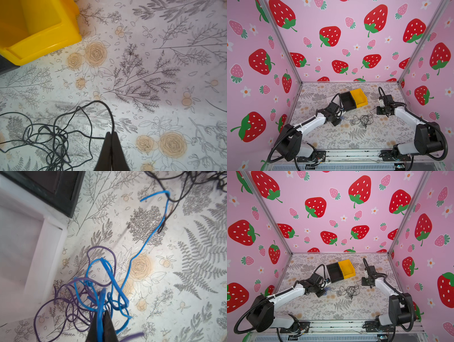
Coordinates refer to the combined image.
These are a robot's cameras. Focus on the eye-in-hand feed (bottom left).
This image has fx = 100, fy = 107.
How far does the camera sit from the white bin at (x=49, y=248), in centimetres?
10 cm
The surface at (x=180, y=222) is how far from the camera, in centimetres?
16 cm
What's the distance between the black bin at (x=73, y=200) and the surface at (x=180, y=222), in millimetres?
160 mm
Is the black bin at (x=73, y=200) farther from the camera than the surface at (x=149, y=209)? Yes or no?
no
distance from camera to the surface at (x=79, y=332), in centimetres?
14 cm
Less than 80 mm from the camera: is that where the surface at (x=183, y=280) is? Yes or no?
no
